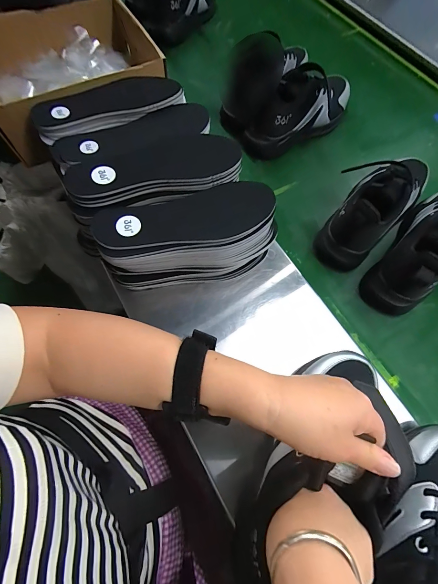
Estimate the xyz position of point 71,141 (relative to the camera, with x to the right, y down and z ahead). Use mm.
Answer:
(-194, -198, 371)

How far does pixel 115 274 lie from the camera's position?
359mm

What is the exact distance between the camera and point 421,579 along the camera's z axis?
8.00 inches

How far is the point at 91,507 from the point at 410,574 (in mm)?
246

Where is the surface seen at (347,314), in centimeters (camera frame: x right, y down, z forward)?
(18.9, 3.3, 41.5)

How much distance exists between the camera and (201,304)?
427 mm

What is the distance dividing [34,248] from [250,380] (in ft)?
2.963

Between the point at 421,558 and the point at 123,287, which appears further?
the point at 123,287

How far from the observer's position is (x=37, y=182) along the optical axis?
91.5 cm

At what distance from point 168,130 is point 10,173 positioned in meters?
0.843

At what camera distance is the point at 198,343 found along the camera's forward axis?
0.233 m

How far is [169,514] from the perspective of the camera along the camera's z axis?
330 mm

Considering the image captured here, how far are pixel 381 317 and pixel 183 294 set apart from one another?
0.956 feet

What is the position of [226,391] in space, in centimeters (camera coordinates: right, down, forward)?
(0.5, 7.2, 20.3)

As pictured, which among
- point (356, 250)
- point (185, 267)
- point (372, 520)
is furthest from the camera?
point (356, 250)

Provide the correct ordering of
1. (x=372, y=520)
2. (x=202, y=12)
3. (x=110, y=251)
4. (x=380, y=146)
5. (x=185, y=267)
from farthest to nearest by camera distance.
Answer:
1. (x=202, y=12)
2. (x=380, y=146)
3. (x=185, y=267)
4. (x=110, y=251)
5. (x=372, y=520)

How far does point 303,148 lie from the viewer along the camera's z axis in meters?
0.528

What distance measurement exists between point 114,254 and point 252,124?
360 mm

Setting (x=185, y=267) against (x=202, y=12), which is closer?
(x=185, y=267)

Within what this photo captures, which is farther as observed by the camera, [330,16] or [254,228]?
[330,16]

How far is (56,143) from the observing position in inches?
14.78

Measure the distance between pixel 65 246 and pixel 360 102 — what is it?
0.826m

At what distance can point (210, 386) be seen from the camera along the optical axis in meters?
0.206
